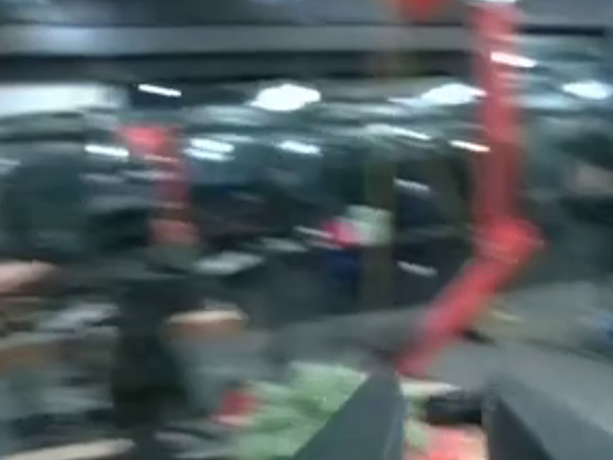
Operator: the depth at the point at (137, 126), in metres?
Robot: Roughly 4.472 metres from the viewpoint.
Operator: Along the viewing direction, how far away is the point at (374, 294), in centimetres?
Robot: Roughly 496.0 centimetres.
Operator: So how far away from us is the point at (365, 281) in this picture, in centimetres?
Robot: About 491.1 centimetres.
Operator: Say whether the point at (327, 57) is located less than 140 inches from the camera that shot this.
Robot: Nope
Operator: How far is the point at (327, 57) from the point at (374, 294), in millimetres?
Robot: That's roughly 1658 millimetres.
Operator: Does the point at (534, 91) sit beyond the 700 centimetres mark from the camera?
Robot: Nope
